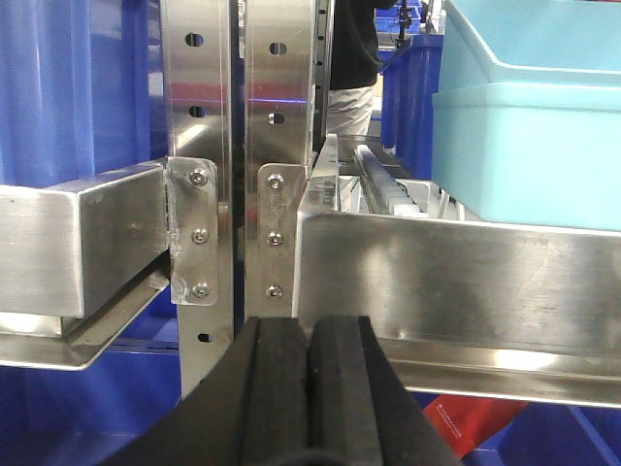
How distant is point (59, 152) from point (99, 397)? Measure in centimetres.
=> 74.7 centimetres
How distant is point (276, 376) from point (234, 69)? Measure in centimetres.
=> 29.2 centimetres
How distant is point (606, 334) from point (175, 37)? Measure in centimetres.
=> 32.3 centimetres
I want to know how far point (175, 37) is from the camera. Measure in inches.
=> 13.3 inches
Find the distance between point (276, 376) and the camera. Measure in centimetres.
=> 8.8 centimetres
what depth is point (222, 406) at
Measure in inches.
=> 3.1 inches
